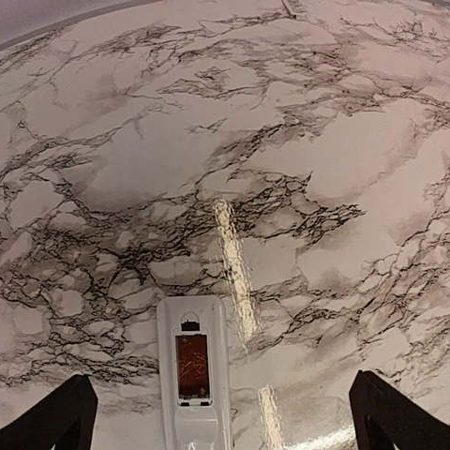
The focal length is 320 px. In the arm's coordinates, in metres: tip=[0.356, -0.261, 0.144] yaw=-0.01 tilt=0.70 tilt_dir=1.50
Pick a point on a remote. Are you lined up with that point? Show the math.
Remote: pixel (192, 375)
Going straight down, the gripper lands at: (215, 356)
Offset right in the image ≈ -0.016 m
Offset up in the image ≈ -0.013 m
Image right, in the arm's axes = (cos(yaw), sin(yaw)) = (cos(-0.01), sin(-0.01)) = (1.000, -0.010)
Image up, in the arm's axes = (-sin(yaw), cos(yaw)) = (0.010, 1.000)
Move = offset right × image right + offset up × image up = -0.016 × (1.000, -0.010) + (-0.013) × (0.010, 1.000) = (-0.016, -0.013) m
New position = tip + move = (0.356, -0.261) + (-0.016, -0.013) = (0.340, -0.274) m
Length of the move = √((-0.016)² + (-0.013)²) = 0.021 m
Lined up (within 0.02 m)? 0.021 ≥ 0.02, so no
